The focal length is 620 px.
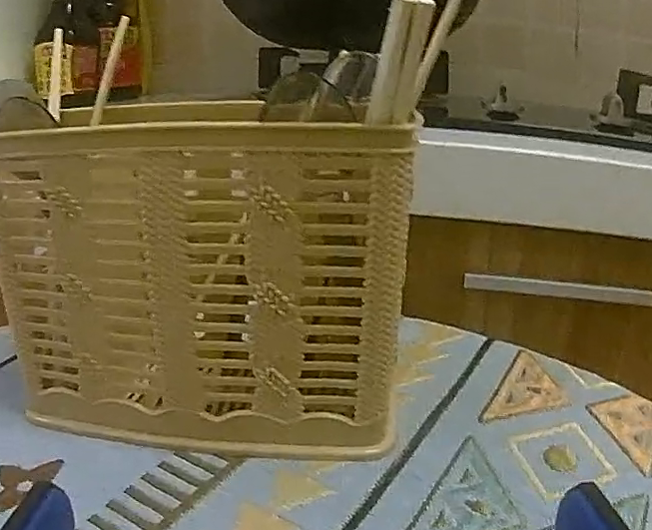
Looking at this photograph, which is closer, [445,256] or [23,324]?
[23,324]

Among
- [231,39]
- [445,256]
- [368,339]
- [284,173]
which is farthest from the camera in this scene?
[231,39]

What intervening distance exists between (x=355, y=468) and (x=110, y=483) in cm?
10.9

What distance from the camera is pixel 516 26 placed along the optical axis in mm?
900

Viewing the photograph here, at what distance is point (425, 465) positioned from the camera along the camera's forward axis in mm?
261

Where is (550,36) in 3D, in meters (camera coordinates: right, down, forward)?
(0.358, -0.374, 0.893)

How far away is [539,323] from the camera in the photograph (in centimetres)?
43.6

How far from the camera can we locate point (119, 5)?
87.5cm

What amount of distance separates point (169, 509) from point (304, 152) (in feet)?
0.496

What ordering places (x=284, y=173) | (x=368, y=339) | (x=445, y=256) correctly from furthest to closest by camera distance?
(x=445, y=256)
(x=368, y=339)
(x=284, y=173)

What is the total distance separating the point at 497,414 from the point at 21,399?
255mm

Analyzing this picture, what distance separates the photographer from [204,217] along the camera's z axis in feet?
0.752

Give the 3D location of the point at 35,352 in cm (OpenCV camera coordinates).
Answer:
(-13.9, 4.0, 26.7)

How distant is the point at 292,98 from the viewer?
214 mm

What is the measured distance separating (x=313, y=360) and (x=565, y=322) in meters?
0.257

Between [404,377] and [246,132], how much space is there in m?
0.175

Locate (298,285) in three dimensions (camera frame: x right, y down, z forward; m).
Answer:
(-0.011, 0.008, 0.239)

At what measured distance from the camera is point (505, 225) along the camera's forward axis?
414 millimetres

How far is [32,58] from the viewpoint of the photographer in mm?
835

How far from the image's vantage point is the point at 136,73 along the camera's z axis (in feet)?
3.055

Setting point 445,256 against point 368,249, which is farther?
point 445,256

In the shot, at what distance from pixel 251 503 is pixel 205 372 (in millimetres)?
59

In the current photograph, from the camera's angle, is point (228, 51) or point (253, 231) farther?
point (228, 51)
